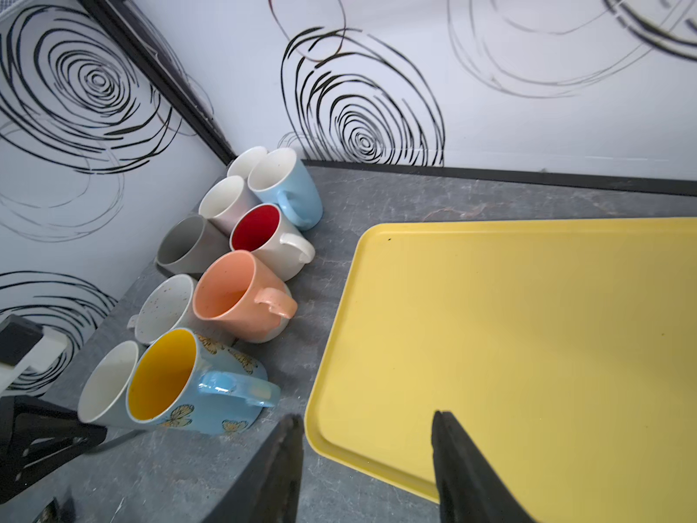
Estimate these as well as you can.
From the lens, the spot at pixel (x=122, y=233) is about 0.662 m away.
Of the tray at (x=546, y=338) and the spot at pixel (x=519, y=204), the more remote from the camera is the spot at pixel (x=519, y=204).
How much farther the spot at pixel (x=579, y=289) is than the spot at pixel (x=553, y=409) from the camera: 0.036 m.
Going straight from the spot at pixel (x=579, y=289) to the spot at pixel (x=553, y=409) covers 0.112 m.
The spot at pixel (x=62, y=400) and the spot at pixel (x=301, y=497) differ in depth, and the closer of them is the spot at pixel (x=301, y=497).
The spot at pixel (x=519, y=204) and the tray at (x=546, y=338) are 0.161 m apart.
